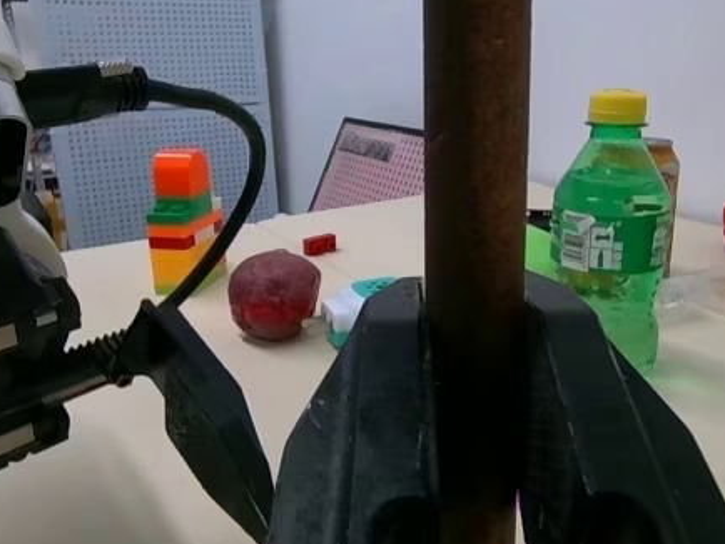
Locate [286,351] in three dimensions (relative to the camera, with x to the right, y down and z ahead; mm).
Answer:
(-54, 56, 482)

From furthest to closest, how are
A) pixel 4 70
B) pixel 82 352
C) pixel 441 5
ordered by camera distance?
pixel 82 352 > pixel 4 70 > pixel 441 5

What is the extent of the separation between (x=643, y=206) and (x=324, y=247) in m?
0.40

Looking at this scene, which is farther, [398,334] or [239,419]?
[239,419]

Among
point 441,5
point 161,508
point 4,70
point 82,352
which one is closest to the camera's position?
point 441,5

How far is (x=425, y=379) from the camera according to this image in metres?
0.07

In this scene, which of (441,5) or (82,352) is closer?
(441,5)

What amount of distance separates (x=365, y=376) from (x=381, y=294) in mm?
18

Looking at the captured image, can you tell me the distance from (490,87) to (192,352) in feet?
0.44

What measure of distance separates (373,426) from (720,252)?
681mm

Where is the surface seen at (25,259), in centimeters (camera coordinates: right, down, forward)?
(-8.7, -0.3, 17.4)

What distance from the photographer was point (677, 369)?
431 mm

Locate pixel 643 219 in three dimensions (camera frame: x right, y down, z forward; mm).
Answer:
(163, -31, 379)

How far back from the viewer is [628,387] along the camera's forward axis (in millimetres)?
67

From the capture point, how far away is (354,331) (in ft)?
0.26

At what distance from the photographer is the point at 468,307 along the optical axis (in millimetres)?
78

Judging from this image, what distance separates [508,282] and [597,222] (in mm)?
335

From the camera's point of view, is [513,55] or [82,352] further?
[82,352]

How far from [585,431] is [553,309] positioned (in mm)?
19

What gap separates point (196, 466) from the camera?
18.4 centimetres

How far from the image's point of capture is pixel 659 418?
65 mm

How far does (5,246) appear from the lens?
165 millimetres

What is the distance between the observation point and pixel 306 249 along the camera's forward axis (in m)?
0.72
